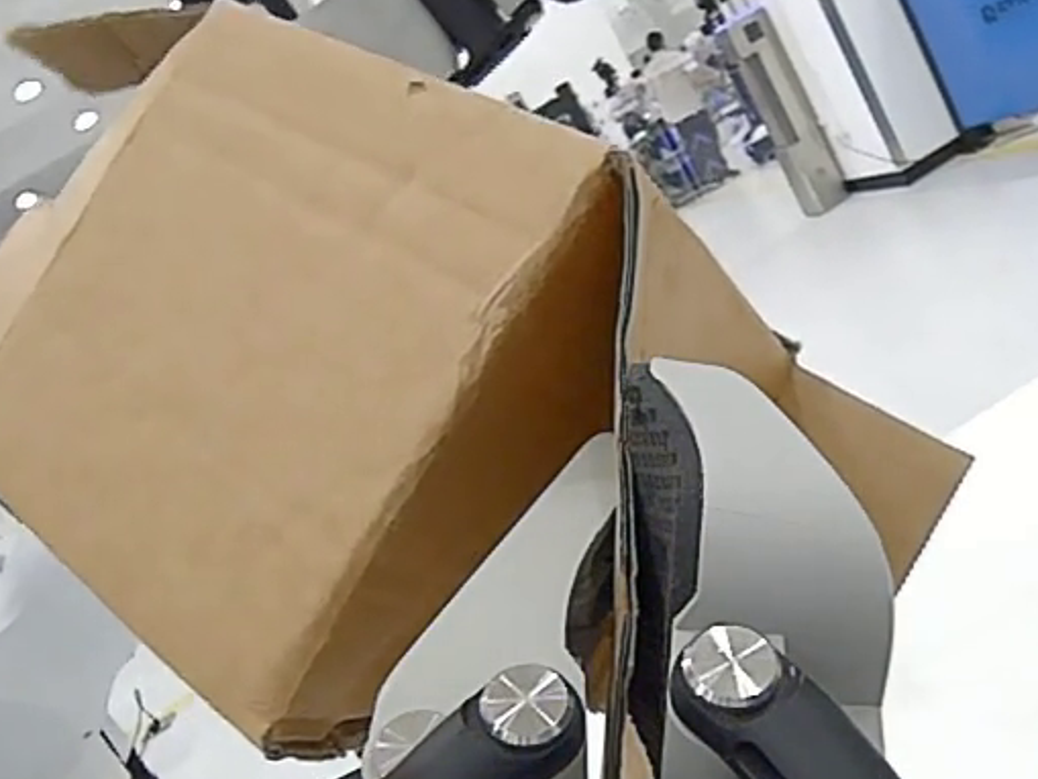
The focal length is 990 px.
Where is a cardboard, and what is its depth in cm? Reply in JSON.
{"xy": [304, 351], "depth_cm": 12.3}
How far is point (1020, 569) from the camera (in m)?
0.564
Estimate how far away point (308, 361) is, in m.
0.123
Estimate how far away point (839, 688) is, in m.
0.095
